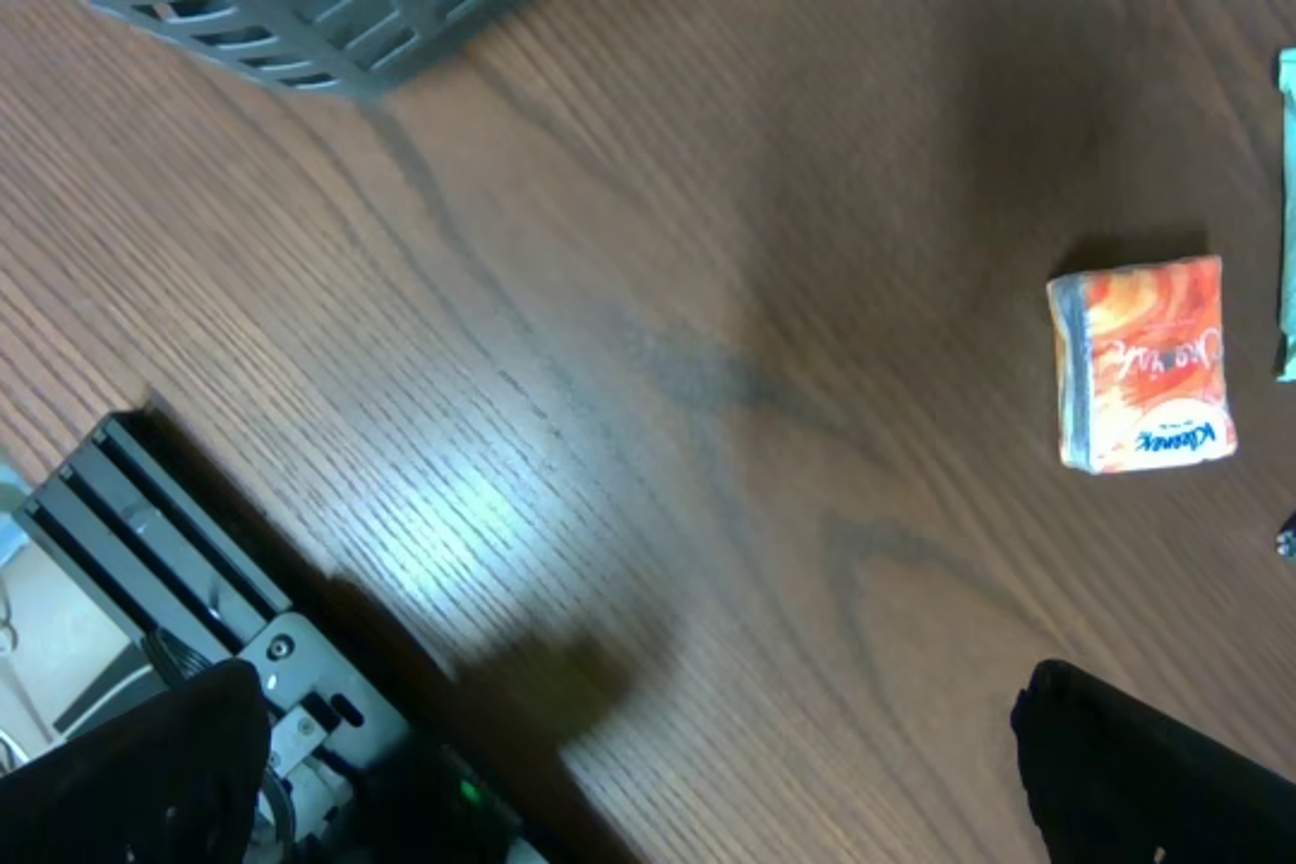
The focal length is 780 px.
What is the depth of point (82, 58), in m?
0.314
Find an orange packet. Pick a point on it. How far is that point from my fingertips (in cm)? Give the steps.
Where the fingertips would meet: pixel (627, 709), depth ~ 9.5 cm
Orange packet: pixel (1138, 313), depth ~ 26.9 cm
Forward = object depth - fingertip depth = 26.9 - 9.5 = 17.4 cm
Right of the fingertips ~ 17.6 cm
Down from the fingertips ~ -7.6 cm
Distance = sqrt(forward**2 + right**2 + down**2) = sqrt(17.4**2 + 17.6**2 + (-7.6)**2) = 25.9 cm
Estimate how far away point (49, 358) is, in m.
0.324
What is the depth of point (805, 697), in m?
0.318
